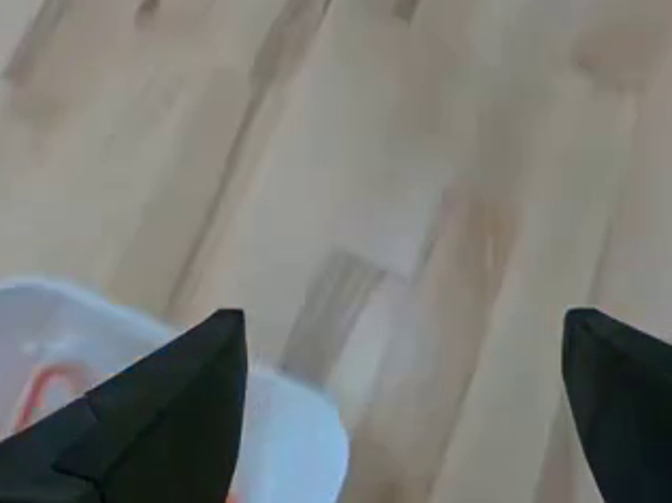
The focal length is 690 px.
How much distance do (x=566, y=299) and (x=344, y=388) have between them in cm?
11.8

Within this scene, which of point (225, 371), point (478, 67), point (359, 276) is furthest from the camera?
point (478, 67)

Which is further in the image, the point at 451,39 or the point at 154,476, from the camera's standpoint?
the point at 451,39

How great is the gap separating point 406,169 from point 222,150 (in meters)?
0.091

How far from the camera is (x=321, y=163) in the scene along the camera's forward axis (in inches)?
13.39

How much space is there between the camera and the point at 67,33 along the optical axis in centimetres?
33.8

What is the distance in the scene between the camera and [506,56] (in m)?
0.364

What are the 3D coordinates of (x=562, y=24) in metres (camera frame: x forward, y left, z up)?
(0.372, -0.124, 0.125)

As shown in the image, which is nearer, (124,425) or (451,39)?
(124,425)

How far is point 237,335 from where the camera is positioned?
98mm

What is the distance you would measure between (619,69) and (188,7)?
0.233 m

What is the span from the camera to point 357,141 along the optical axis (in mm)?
344

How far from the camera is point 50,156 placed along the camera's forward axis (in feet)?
1.066

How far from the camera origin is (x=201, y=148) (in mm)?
335

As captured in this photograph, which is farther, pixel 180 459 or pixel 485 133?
pixel 485 133

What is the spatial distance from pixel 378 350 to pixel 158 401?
0.256 metres

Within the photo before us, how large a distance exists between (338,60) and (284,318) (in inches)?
5.31

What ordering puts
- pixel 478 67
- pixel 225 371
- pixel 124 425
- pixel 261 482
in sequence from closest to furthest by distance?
1. pixel 124 425
2. pixel 225 371
3. pixel 261 482
4. pixel 478 67

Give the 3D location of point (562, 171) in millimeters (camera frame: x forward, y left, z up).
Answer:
(354, -117, 42)

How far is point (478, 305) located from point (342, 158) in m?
0.098

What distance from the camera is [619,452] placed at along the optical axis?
8.9cm

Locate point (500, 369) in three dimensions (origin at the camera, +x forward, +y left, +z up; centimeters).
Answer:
(32.9, -7.8, -5.6)

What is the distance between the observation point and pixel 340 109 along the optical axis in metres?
0.347
